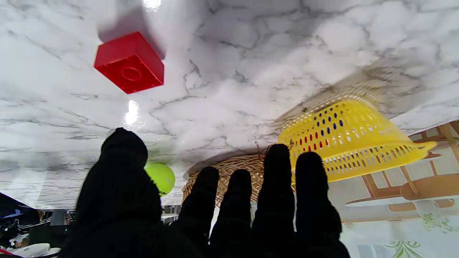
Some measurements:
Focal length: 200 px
As a diptych made by cutting this image in two, which panel shows the part of the yellow basket near (362, 146), right or left?
A) left B) right
B
Which side edge, right or left, would the red block near (128, 62) leave the frame through if it took the shortest horizontal path out?
A) left B) right
A
